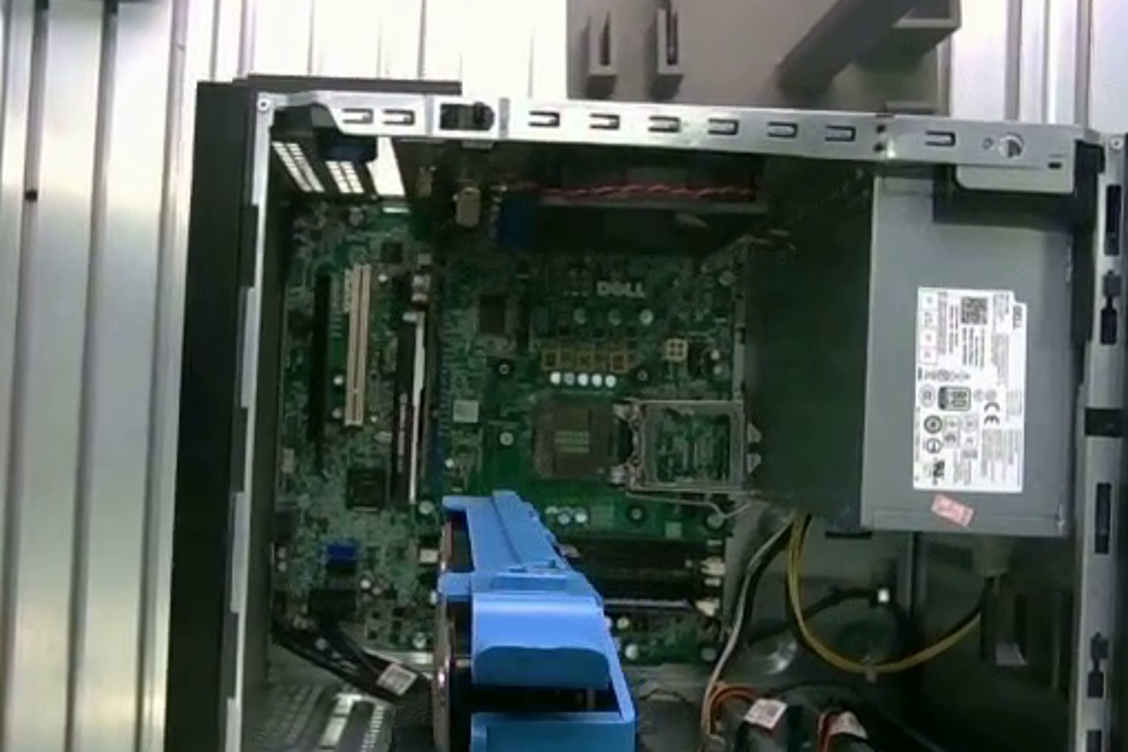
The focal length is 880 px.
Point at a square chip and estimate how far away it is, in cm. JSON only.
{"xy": [573, 432], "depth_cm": 47.5}
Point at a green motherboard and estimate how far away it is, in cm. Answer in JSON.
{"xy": [458, 361], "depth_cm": 47.7}
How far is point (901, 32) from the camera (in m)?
0.46
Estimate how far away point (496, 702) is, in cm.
11.7
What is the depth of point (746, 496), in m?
0.48
